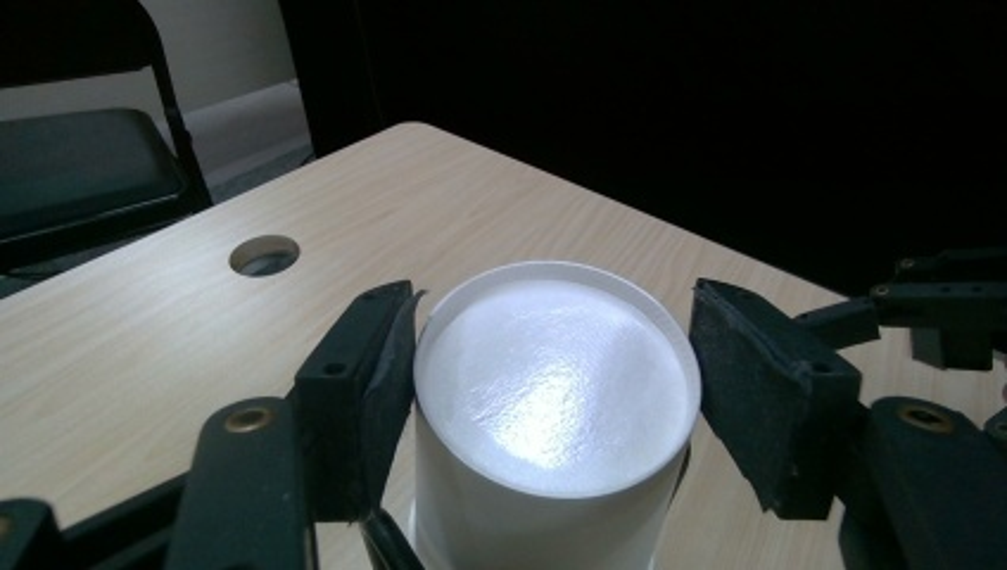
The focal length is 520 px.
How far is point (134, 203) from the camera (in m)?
0.828
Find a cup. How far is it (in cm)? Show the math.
Location: (556, 371)
Endpoints: (416, 415), (697, 415)
Apparent size = 697 - 416 = 281 px
Real size ~ 4.8 cm
Distance from the camera = focal length * real size / apparent size = 520 * 4.8 / 281 = 8.9 cm
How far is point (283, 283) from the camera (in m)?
0.363
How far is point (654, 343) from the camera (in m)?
0.100
